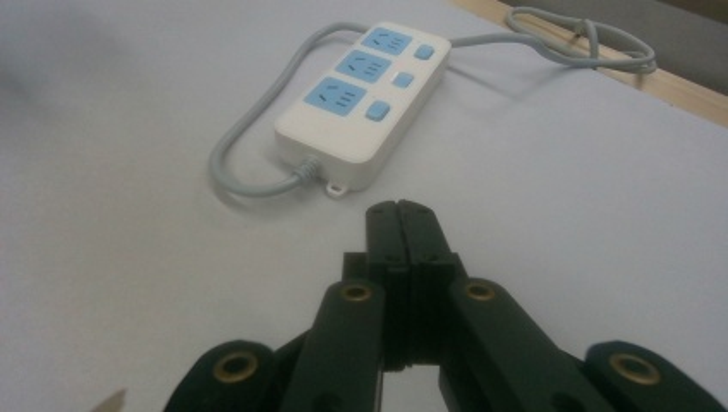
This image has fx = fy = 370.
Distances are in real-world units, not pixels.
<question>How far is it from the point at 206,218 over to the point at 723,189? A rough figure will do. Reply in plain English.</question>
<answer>From the point at 206,218 to the point at 723,189 it is 358 millimeters.</answer>
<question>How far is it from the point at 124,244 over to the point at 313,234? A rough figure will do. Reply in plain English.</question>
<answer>From the point at 124,244 to the point at 313,234 it is 110 millimeters.</answer>
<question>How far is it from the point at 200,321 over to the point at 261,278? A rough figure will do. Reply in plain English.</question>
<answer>From the point at 200,321 to the point at 261,278 it is 38 millimeters.</answer>
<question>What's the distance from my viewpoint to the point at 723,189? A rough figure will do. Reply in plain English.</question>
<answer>By my estimate, the point at 723,189 is 267 millimeters from the camera.</answer>
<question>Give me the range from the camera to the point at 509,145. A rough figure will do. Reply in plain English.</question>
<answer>From where the picture was taken, the point at 509,145 is about 282 millimeters away.</answer>
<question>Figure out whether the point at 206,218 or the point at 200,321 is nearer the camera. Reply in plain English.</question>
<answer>Out of the point at 200,321 and the point at 206,218, closest to the camera is the point at 200,321.</answer>
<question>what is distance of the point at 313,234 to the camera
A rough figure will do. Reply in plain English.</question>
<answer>The distance between the lens and the point at 313,234 is 228 millimeters.</answer>
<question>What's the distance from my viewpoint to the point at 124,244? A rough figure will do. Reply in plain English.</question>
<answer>The estimated depth of the point at 124,244 from the camera is 217 millimeters.</answer>
